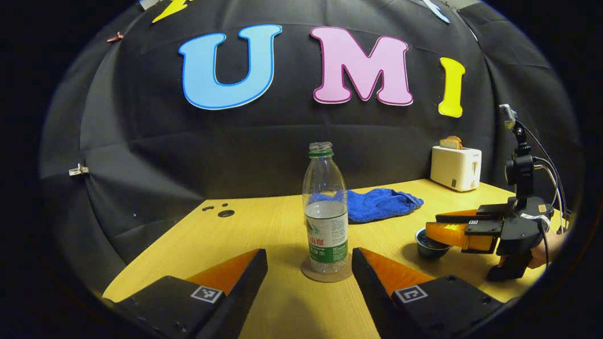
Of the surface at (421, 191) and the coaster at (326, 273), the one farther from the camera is the surface at (421, 191).
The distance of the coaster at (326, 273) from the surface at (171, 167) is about 61.3 cm.
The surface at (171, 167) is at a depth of 53.6 cm.
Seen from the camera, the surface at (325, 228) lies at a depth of 22.5 cm.
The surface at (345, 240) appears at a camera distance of 24.0 cm.
